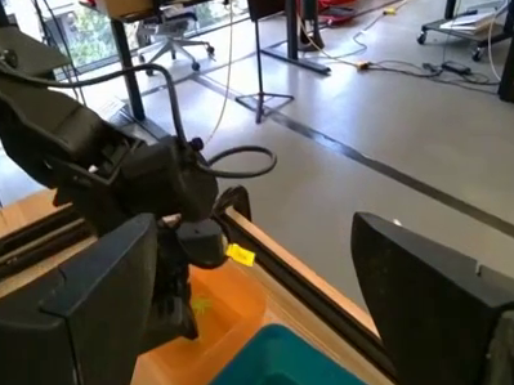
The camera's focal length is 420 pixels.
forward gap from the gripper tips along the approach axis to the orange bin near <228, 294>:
33.2 cm
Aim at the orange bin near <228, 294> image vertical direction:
down
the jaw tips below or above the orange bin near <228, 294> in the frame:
above
